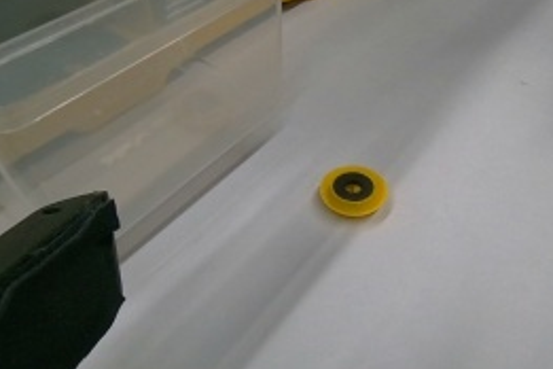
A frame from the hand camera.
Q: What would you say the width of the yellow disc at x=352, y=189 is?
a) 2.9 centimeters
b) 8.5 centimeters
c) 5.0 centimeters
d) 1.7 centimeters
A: a
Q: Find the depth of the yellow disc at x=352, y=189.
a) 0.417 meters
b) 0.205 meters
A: b
